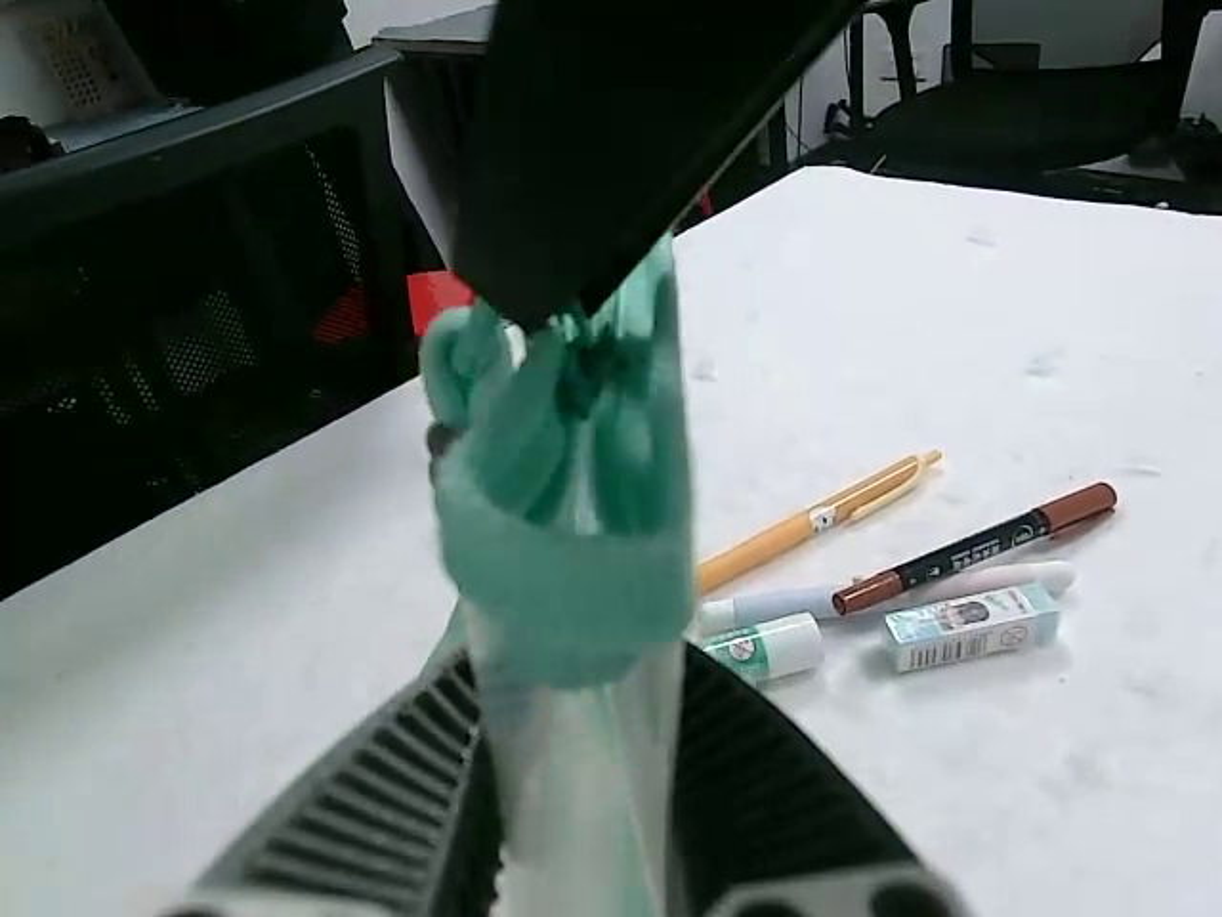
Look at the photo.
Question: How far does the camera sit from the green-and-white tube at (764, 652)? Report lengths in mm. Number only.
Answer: 306

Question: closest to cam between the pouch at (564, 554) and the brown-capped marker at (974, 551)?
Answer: pouch

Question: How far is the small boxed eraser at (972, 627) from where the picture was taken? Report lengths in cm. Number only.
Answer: 29.5

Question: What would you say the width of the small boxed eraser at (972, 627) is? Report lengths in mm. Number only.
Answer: 20

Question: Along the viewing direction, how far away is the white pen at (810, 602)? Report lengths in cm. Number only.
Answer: 32.1

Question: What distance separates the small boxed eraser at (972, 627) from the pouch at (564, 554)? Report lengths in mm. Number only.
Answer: 241

